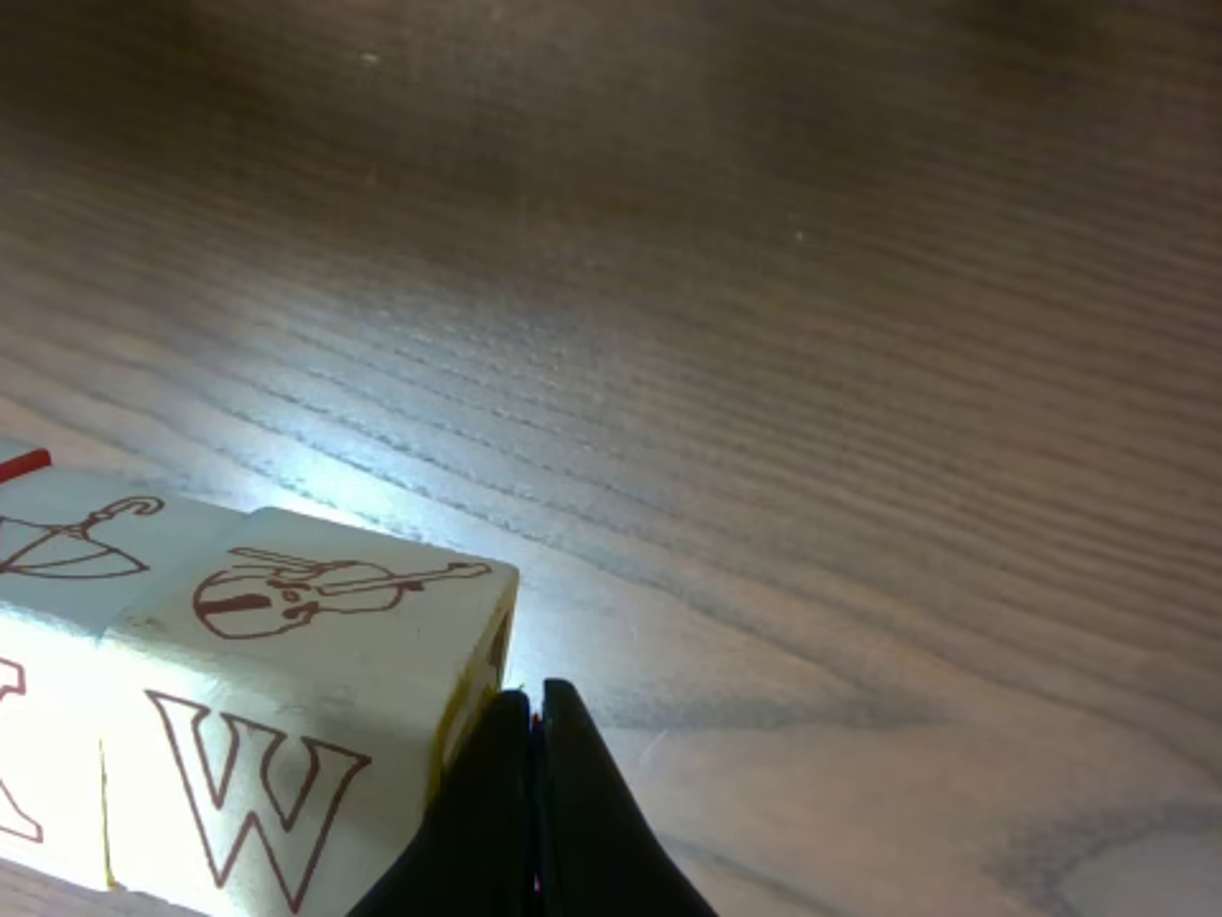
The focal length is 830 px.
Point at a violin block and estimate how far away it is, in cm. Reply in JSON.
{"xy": [299, 663], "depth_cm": 8.0}
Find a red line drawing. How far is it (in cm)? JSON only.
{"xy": [299, 844], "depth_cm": 8.1}
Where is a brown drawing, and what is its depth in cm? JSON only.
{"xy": [258, 599], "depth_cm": 9.1}
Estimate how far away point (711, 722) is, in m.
0.215
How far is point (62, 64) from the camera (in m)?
0.195
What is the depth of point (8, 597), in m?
0.085
